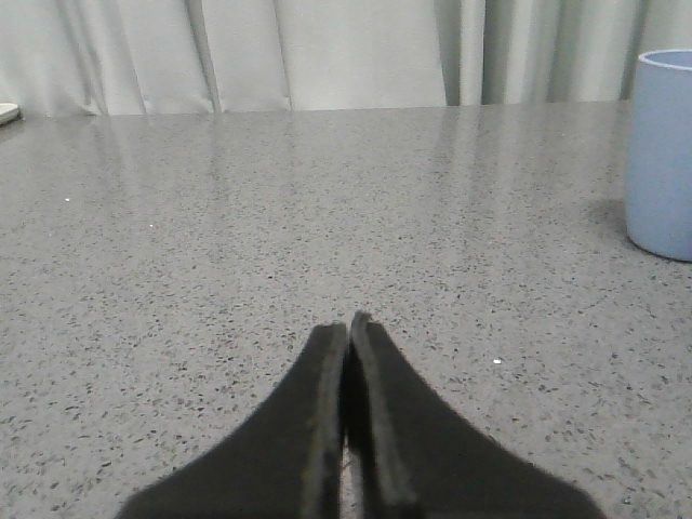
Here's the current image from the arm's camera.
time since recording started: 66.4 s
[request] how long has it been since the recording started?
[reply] it's been 66.4 seconds since the recording started.
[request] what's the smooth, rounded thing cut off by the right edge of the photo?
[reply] it looks like a light blue cup.
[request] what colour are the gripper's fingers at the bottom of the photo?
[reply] black or dark grey
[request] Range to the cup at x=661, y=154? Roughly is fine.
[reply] 277mm
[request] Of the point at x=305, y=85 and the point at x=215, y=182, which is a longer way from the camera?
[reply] the point at x=305, y=85
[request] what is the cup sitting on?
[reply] the cup is on a speckled grey surface.
